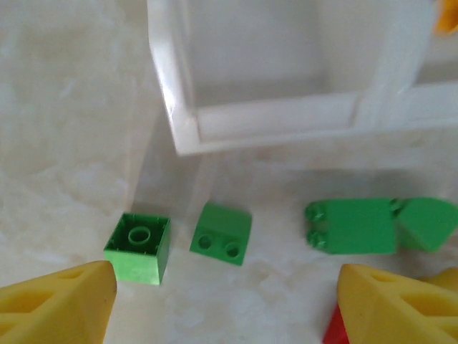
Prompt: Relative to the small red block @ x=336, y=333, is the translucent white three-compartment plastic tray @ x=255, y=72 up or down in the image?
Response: Up

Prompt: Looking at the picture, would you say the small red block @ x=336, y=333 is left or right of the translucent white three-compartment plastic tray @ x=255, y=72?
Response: Right

